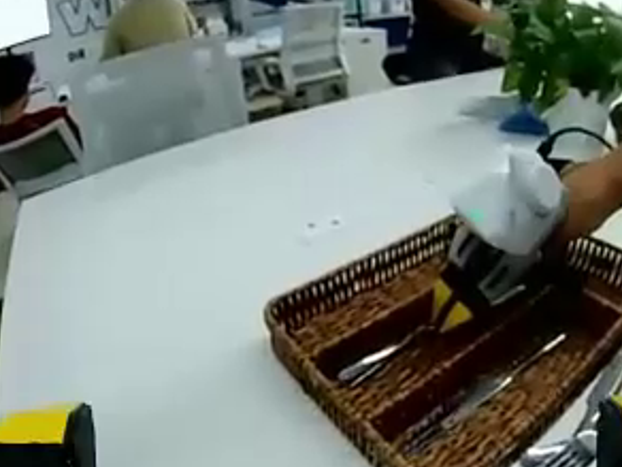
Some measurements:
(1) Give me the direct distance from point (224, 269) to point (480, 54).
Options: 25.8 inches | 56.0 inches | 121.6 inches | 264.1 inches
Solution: 56.0 inches
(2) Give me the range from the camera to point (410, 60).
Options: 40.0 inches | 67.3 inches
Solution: 67.3 inches
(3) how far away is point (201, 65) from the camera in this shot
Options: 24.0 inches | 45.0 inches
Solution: 45.0 inches
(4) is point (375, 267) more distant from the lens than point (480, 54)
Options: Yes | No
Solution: No
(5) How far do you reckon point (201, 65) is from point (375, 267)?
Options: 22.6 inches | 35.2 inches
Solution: 35.2 inches
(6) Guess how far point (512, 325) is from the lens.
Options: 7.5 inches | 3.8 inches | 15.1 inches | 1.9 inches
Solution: 15.1 inches
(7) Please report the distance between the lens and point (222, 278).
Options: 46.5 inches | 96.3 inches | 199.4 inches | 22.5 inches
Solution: 22.5 inches
